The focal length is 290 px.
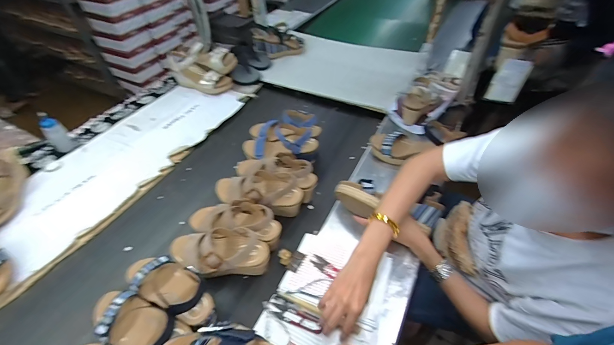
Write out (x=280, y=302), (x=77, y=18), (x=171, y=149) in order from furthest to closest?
1. (x=77, y=18)
2. (x=171, y=149)
3. (x=280, y=302)

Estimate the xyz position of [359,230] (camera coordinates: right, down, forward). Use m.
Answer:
(0.135, 0.149, 0.749)

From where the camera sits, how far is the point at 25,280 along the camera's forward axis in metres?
0.672

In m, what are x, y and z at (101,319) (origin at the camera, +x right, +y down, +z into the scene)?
(-0.399, 0.285, 0.565)

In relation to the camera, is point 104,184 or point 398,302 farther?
point 104,184

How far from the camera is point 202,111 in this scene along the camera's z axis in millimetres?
1102

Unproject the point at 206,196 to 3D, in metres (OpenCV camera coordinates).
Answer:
(-0.289, 0.070, 0.838)

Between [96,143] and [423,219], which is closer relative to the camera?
[423,219]

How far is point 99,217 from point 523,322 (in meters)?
0.993

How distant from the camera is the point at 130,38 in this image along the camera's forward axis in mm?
2155

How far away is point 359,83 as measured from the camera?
121.0 cm

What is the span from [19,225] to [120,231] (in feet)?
0.872

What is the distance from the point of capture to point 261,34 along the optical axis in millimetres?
1372

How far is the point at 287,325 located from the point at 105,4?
2.498 meters

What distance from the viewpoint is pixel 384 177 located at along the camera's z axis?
0.829 m

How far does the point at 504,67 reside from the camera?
28.36 inches

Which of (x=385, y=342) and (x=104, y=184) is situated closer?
(x=385, y=342)

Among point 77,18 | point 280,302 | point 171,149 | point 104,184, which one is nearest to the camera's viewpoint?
point 280,302

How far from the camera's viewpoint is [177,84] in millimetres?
1261

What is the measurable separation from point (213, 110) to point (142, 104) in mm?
303

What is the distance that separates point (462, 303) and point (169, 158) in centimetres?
89.9

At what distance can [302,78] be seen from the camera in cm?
139.0

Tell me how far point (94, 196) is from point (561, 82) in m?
1.765
